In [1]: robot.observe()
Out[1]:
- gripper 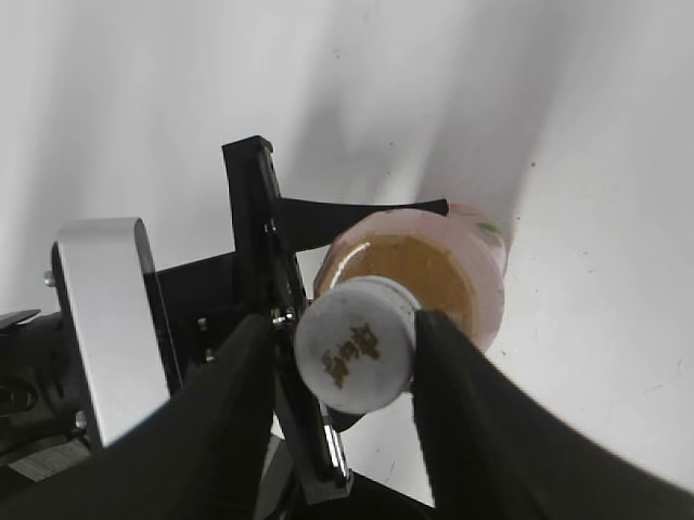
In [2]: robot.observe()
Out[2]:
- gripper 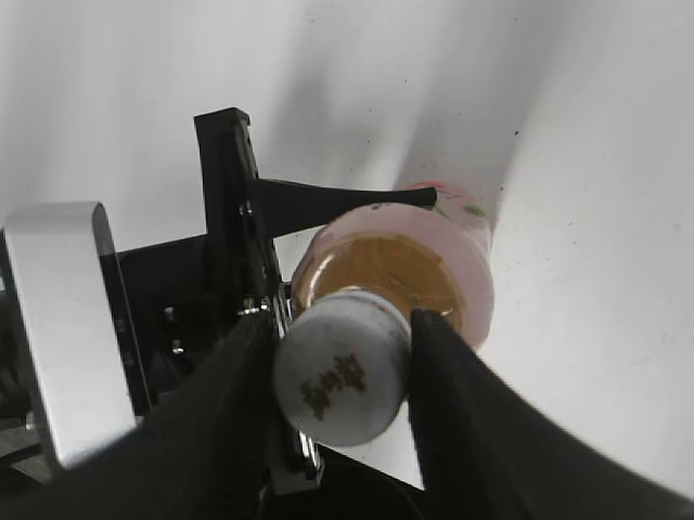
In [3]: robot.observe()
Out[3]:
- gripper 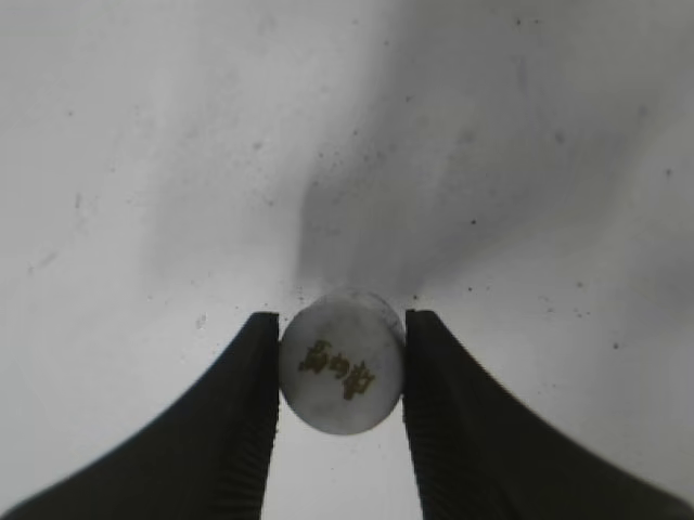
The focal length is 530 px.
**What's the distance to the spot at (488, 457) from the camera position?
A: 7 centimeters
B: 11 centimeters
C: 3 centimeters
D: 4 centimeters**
A

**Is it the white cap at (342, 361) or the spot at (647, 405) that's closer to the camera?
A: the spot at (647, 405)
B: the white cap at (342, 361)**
B

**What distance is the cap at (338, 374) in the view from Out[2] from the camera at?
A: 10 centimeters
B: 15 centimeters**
A

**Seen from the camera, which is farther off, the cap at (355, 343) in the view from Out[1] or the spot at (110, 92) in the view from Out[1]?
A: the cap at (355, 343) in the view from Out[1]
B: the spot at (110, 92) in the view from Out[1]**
B

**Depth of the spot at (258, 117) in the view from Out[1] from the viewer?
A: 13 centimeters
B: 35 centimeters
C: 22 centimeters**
B

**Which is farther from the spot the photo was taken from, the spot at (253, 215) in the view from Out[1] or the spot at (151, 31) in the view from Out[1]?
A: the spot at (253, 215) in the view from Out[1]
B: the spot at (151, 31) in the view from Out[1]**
B

